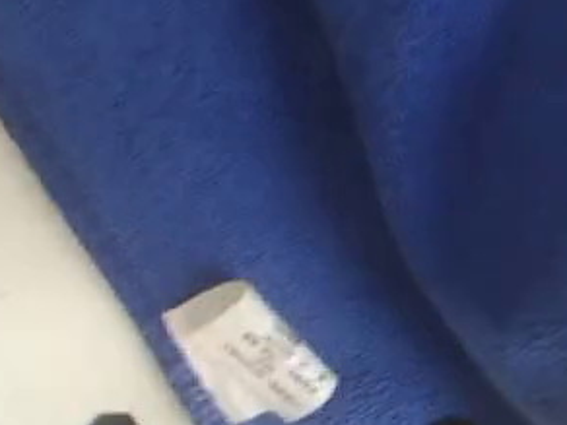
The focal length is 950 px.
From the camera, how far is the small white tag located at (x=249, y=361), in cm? 16 cm.
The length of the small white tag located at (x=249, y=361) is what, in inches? 1 in.
